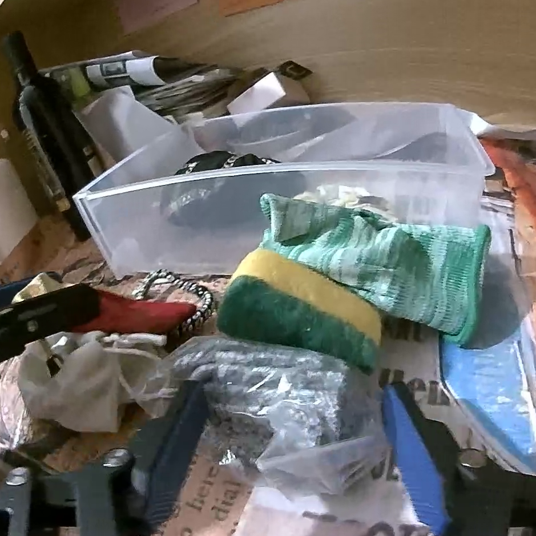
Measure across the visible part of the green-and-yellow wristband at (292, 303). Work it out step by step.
Physical size: about 5.9 cm
Edges: (228, 287), (381, 327)
Size in the image = sqrt((381 - 228)^2 + (327 - 287)^2) = 158 px
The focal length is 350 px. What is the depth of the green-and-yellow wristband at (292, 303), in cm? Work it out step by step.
Depth = focal length * physical size / size in the image = 350 * 5.9 / 158 = 13.1 cm
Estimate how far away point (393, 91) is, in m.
0.342
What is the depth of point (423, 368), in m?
0.147
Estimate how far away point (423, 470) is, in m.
0.076
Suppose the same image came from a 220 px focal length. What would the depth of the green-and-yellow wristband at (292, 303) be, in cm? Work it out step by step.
Depth = focal length * physical size / size in the image = 220 * 5.9 / 158 = 8.2 cm
